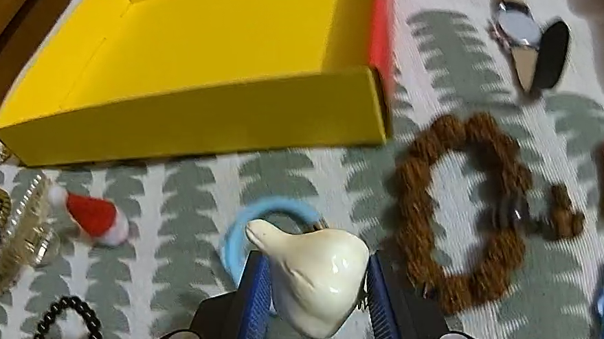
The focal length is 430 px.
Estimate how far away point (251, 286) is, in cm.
10.1
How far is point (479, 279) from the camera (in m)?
0.177
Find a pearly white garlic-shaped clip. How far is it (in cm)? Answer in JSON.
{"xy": [318, 270], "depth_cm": 11.7}
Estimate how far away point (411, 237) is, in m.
0.198
